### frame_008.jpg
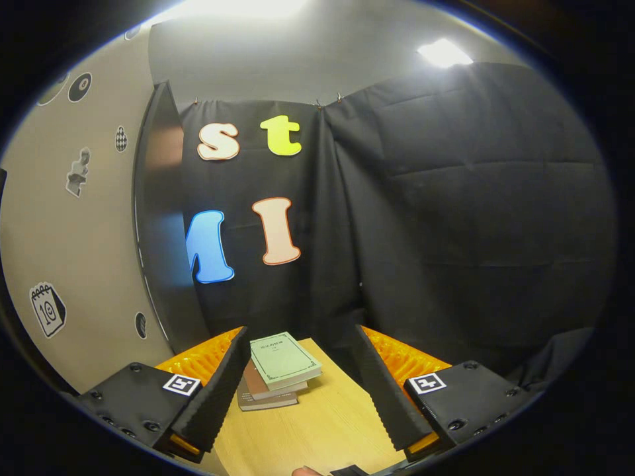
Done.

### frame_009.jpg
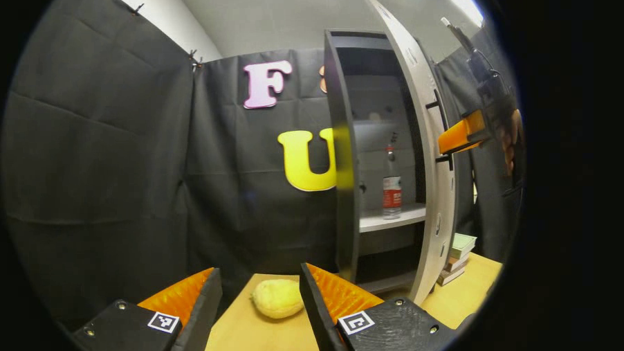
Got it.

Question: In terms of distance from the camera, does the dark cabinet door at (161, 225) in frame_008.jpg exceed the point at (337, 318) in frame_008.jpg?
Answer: No.

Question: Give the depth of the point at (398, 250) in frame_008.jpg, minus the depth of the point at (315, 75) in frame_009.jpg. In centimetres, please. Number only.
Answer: -35.6

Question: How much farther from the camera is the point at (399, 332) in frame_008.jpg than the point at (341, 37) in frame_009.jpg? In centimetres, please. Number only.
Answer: 20.0

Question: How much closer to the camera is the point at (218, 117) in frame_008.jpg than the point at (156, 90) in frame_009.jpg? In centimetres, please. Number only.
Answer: 11.6

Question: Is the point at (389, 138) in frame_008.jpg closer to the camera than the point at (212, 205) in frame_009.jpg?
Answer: Yes.

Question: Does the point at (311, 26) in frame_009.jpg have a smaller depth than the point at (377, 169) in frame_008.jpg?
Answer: No.

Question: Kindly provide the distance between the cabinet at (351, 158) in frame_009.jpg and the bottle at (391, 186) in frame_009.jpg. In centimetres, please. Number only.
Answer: 16.3

